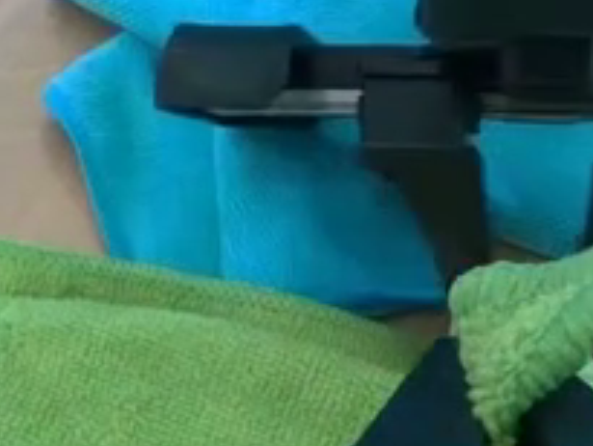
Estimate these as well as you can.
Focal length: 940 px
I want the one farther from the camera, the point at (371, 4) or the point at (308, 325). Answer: the point at (371, 4)
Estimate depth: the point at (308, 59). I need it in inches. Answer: 8.9 in
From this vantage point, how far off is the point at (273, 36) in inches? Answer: 8.9 in
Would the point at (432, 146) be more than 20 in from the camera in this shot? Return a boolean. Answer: false
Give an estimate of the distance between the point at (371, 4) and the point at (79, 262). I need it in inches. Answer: 4.8 in
